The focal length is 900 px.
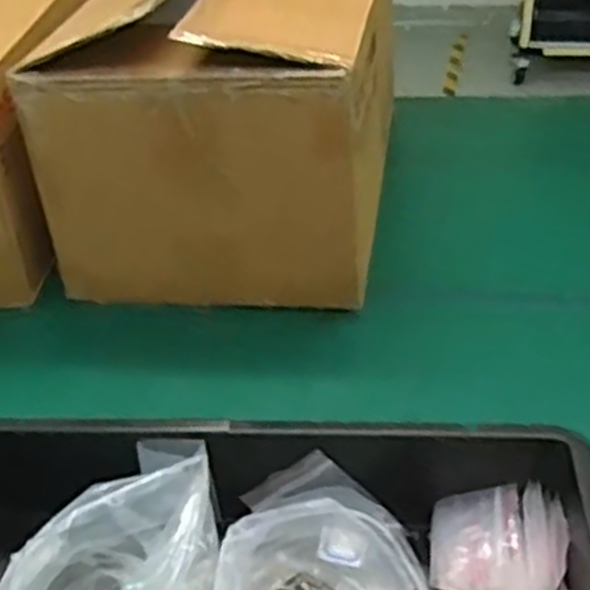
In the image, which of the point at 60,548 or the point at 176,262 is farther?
the point at 176,262

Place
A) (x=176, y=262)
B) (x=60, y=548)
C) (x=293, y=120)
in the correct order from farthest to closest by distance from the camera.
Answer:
1. (x=176, y=262)
2. (x=293, y=120)
3. (x=60, y=548)

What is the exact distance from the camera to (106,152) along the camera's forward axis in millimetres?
783

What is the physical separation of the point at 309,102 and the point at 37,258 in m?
0.328

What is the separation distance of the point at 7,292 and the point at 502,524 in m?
0.566

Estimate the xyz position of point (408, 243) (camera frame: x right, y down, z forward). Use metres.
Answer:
(0.117, -0.053, 0.936)

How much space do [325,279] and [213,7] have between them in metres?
0.253

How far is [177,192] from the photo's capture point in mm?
793

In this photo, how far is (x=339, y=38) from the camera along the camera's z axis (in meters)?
0.759

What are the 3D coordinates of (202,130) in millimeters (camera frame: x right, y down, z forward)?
(-77, -137, 755)

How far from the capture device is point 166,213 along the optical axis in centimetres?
80.7

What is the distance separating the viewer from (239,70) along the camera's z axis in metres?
0.726

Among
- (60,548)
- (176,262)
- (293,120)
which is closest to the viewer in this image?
(60,548)

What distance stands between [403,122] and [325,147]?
0.484 meters

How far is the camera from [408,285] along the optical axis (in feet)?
2.912

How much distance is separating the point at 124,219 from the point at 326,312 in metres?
0.208

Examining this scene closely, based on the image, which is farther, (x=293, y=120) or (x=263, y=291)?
(x=263, y=291)

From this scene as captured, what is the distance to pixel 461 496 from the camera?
1.904 ft

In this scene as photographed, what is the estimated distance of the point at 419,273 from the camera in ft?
2.953

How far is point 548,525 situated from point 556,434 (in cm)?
5.9

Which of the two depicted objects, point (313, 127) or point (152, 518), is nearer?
point (152, 518)

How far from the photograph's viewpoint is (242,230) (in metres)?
0.801

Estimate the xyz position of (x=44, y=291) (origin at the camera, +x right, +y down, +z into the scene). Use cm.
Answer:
(-25.1, -0.4, 89.6)
